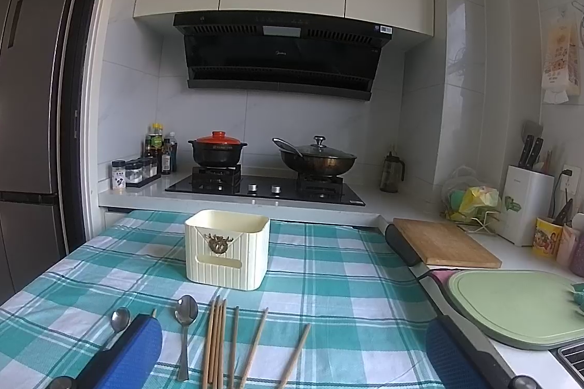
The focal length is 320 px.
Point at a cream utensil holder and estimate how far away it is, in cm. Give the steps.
Position in the image: (227, 245)
Endpoints: (185, 244), (267, 254)
Span in the image = √((267 − 185)² + (254 − 244)²) = 83 px
Physical span ≈ 16.8 cm
Depth = focal length × physical span / span in the image = 320 × 16.8 / 83 = 64.8 cm
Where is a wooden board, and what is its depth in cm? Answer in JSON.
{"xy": [438, 243], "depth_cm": 76.0}
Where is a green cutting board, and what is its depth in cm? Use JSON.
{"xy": [525, 308], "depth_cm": 45.7}
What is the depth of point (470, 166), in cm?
109.3
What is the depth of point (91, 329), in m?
0.434
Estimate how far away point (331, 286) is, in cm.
67.4
